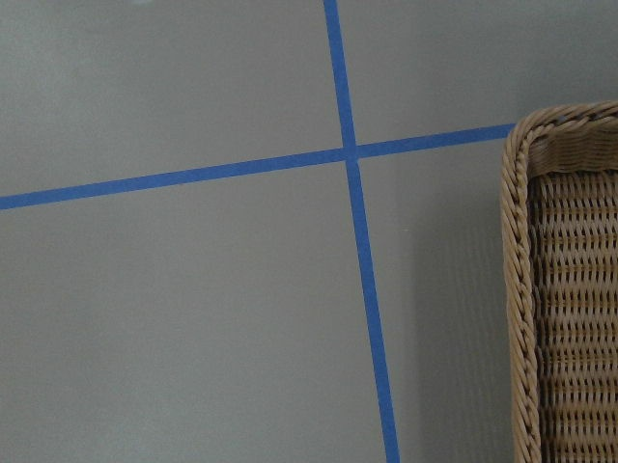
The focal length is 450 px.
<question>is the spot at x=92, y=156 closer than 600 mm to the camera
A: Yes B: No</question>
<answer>A: Yes</answer>
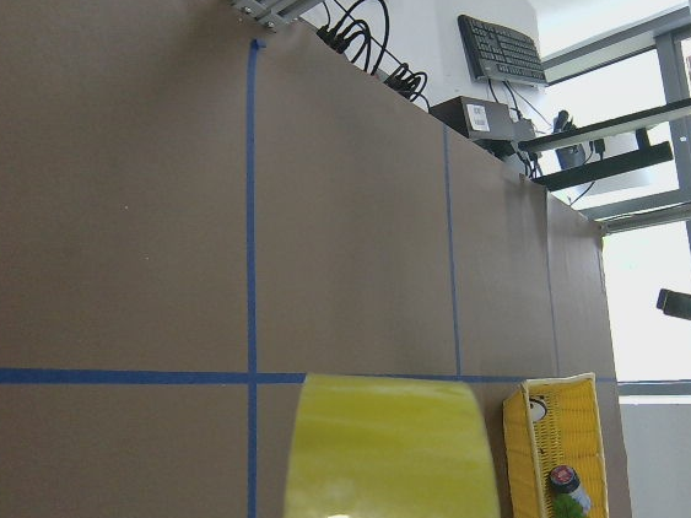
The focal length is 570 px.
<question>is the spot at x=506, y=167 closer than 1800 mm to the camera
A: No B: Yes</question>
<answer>B: Yes</answer>
